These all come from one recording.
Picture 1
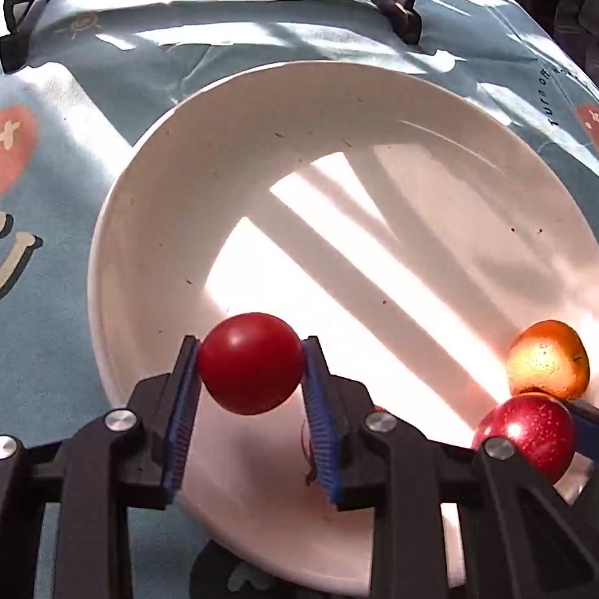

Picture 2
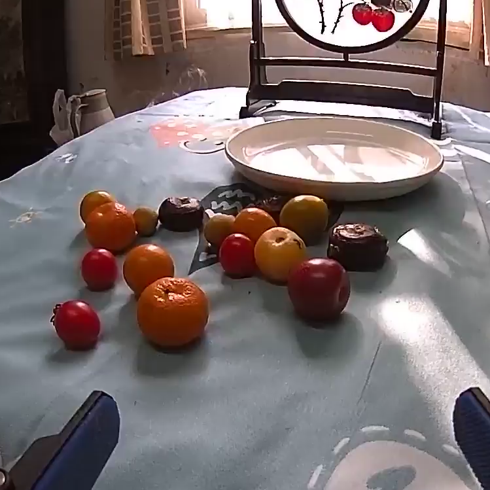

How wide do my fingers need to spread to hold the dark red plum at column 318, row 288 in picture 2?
I'd say 38 millimetres.
